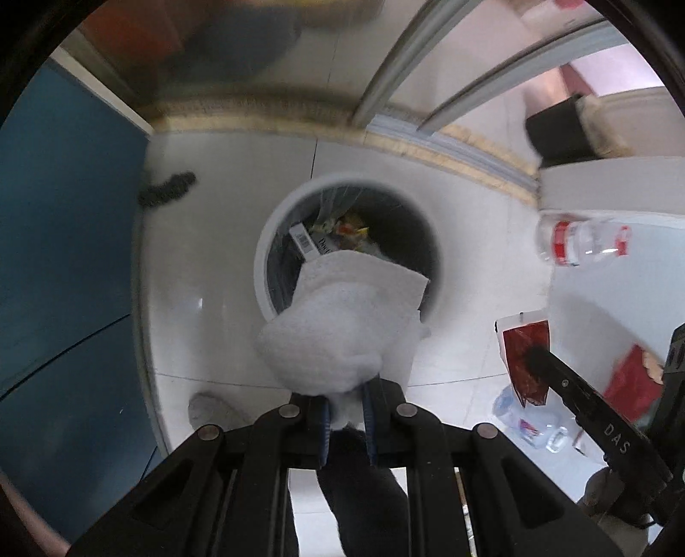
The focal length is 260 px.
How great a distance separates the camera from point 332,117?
0.506 meters

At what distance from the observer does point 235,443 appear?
0.066 metres

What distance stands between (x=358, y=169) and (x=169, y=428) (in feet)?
2.813

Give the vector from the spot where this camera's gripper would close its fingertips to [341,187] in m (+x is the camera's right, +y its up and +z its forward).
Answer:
(-0.002, 0.165, 0.183)

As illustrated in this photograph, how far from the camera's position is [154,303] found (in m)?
0.501

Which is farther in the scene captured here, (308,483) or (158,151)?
(308,483)

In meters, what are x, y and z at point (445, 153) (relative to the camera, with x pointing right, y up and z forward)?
(0.268, 0.363, 0.589)

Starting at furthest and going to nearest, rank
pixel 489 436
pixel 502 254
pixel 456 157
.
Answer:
pixel 502 254, pixel 456 157, pixel 489 436

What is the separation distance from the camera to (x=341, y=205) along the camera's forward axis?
0.369m

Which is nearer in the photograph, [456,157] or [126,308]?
[126,308]

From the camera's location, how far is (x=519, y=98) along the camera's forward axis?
0.605 m

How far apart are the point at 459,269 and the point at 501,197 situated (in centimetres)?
28.2

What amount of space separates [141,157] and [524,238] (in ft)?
3.432

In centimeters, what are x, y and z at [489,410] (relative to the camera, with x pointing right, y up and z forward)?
(56.1, -46.2, 82.4)

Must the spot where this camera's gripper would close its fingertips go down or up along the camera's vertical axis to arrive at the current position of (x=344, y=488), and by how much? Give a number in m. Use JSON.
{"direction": "down", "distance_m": 0.334}

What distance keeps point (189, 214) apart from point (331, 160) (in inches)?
13.49

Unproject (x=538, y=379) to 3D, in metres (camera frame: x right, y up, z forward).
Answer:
(0.127, -0.058, 0.129)

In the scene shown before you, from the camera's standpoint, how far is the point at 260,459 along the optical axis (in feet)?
0.182

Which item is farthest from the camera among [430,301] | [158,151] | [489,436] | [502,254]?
[502,254]

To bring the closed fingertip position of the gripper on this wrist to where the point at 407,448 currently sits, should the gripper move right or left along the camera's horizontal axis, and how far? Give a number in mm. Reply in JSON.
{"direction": "right", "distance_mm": 19}

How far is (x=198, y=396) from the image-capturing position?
0.559 metres

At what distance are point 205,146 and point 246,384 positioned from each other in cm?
57.8

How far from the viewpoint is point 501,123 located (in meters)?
0.609

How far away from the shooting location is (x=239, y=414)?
1.959ft

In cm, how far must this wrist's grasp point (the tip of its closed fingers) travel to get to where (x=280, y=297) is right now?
24.9

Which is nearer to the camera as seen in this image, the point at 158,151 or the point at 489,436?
the point at 489,436

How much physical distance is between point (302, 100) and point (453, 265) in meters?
0.553
